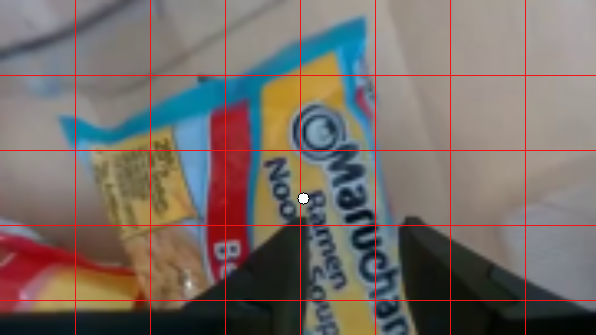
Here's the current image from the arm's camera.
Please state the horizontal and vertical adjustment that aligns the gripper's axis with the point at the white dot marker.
Left by 1.8cm, up by 0.1cm.

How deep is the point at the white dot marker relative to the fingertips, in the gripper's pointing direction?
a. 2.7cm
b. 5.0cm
a

